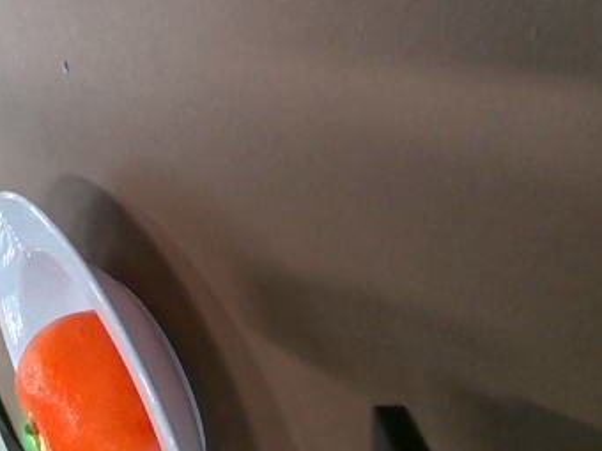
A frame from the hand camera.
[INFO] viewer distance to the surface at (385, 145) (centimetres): 15.9
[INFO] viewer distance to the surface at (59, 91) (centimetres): 30.1
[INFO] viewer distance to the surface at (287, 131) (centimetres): 18.4
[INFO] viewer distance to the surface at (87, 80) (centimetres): 27.3
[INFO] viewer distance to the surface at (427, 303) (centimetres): 16.7
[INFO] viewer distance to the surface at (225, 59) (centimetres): 19.4
